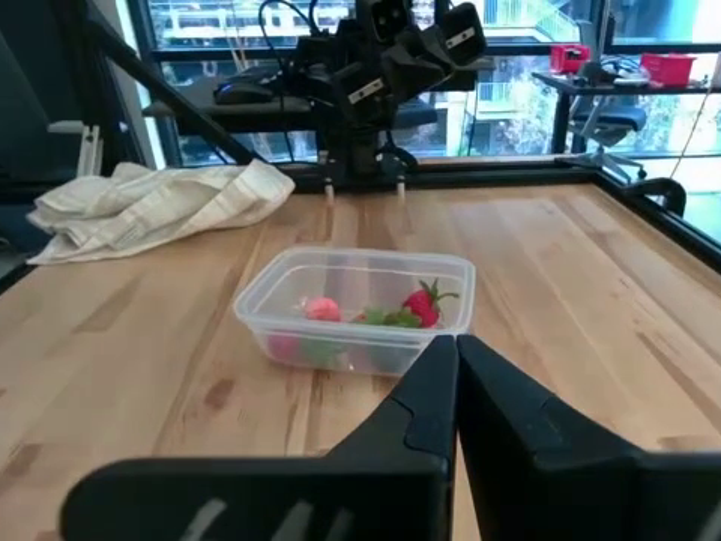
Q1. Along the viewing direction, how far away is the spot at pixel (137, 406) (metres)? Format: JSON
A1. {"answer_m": 0.349}

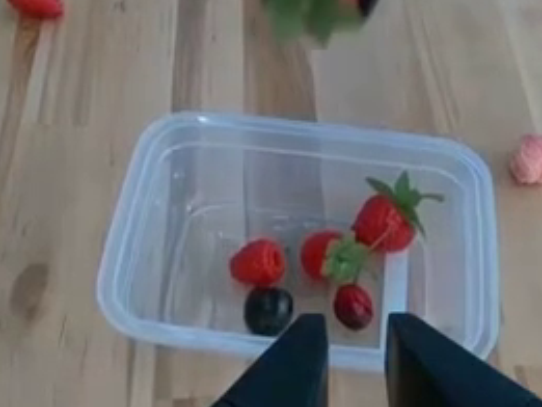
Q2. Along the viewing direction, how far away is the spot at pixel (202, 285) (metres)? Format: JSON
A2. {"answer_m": 0.344}

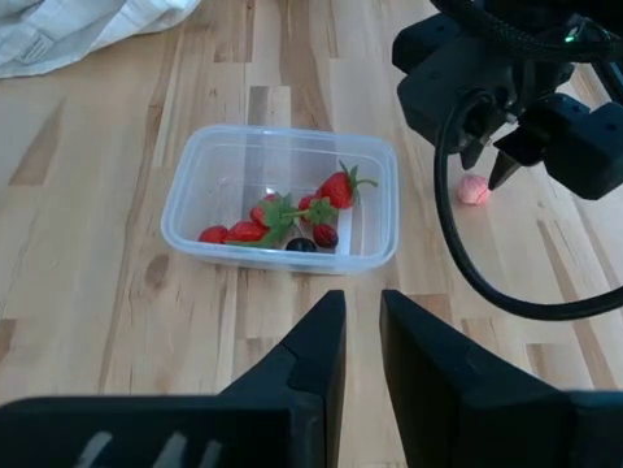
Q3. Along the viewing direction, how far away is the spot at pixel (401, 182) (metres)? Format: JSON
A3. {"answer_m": 0.394}

